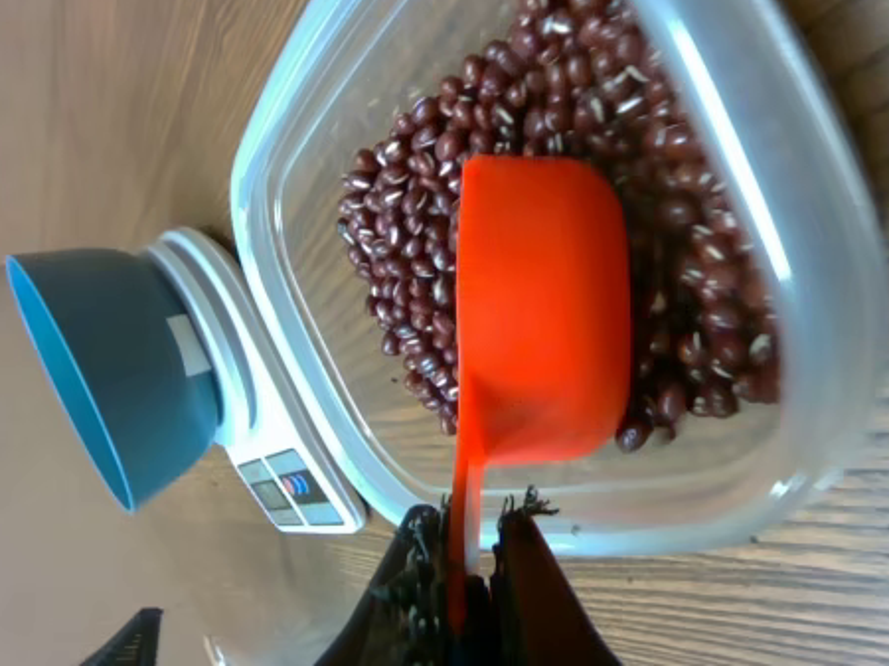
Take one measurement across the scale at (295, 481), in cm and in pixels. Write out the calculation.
True size ≈ 21.2 cm
Edges: (164, 235), (321, 532)
Apparent size = √((321 − 164)² + (532 − 235)²) = 336 px
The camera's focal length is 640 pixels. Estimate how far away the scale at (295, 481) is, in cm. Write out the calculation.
Distance from the camera = focal length × true size ÷ apparent size = 640 × 21.2 ÷ 336 = 40.4 cm
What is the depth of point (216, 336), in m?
0.362
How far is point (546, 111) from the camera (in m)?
0.135
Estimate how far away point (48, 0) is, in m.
0.480
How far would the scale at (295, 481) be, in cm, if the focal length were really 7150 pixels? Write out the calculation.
Distance from the camera = focal length × true size ÷ apparent size = 7150 × 21.2 ÷ 336 = 451.1 cm
